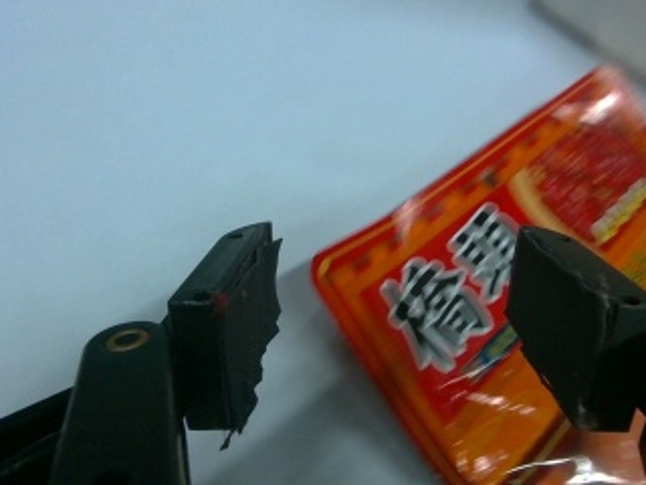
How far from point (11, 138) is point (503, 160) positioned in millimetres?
184

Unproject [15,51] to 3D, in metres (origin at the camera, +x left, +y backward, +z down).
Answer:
(0.126, -0.189, -0.079)

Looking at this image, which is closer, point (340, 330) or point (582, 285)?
point (582, 285)

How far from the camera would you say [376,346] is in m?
0.127

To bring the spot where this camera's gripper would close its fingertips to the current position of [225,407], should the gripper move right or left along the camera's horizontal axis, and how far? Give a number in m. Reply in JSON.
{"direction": "left", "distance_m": 0.034}

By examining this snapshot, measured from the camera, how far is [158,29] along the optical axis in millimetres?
209

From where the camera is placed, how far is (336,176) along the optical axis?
17.6 centimetres

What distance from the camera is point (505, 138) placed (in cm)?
17.5

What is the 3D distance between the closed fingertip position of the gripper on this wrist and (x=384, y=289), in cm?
2.4

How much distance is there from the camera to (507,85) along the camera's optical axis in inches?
8.72

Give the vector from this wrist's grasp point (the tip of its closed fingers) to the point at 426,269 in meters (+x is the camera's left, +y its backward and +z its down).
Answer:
(-0.016, -0.028, 0.001)

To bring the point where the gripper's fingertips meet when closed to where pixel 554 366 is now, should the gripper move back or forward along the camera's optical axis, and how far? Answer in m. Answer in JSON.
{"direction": "back", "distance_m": 0.033}

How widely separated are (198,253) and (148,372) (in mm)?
91

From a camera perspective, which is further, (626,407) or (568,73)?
(568,73)

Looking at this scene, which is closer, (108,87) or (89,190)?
(89,190)

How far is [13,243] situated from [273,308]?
99 millimetres

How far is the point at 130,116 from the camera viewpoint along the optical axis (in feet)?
0.586

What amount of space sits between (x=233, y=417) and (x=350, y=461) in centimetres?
6.1

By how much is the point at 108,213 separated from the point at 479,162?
13.6 centimetres

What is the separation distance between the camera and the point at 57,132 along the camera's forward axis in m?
0.170

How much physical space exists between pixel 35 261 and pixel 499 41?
0.247 metres

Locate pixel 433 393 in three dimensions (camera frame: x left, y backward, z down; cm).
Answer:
(-3.2, -12.3, 4.3)

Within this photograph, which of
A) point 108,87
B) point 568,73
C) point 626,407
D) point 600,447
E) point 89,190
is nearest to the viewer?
point 626,407

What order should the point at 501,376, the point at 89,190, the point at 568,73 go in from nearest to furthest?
the point at 501,376 → the point at 89,190 → the point at 568,73

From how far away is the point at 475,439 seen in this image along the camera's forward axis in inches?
4.60

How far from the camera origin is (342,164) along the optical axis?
17.9 cm

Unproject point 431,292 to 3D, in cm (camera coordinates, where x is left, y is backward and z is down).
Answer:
(-3.5, -13.8, 1.6)
